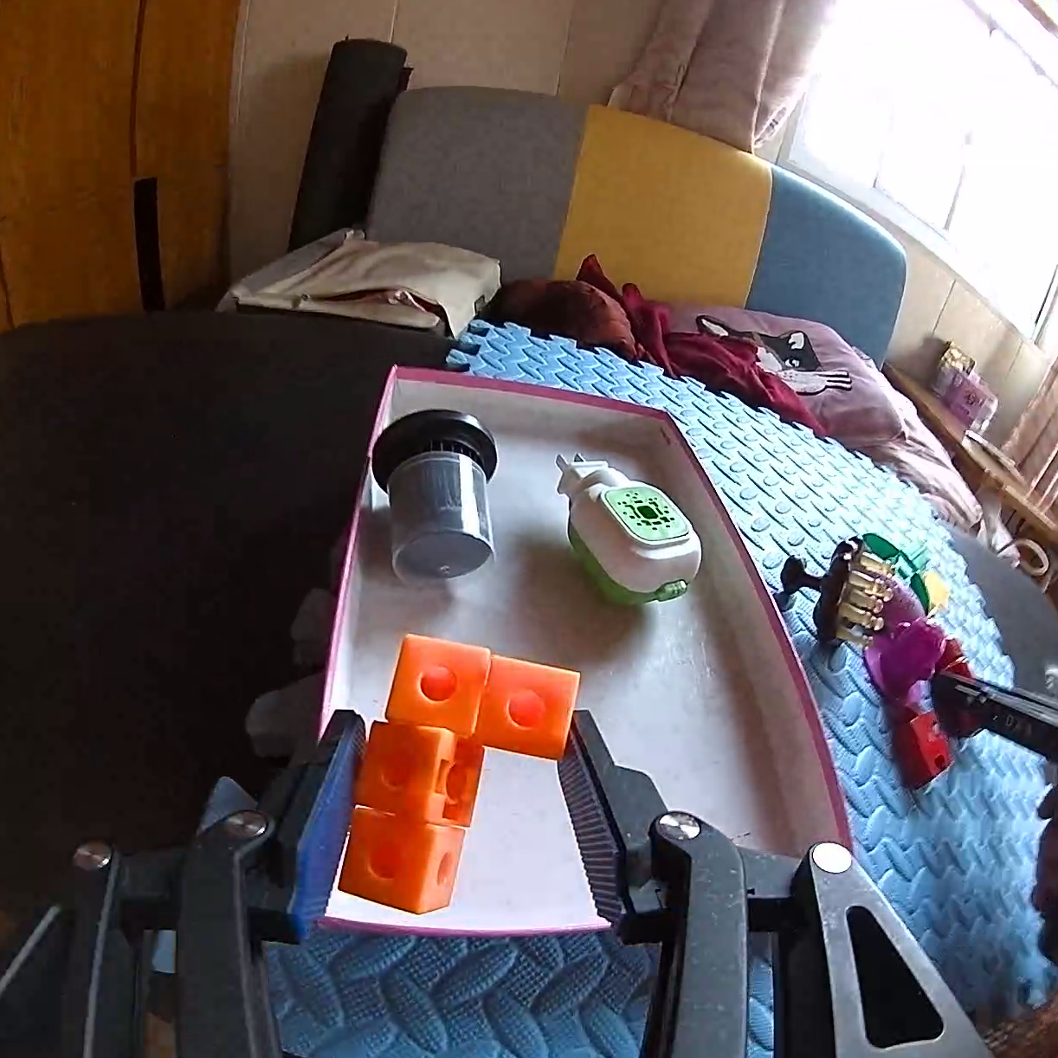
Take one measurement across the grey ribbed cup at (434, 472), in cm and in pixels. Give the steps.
True size ~ 7.5 cm
Opposite edges: (434, 409), (434, 580)
Size in pixels = 580 - 409 = 171 px
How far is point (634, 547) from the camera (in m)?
0.213
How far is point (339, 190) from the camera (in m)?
0.862
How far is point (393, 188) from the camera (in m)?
0.818
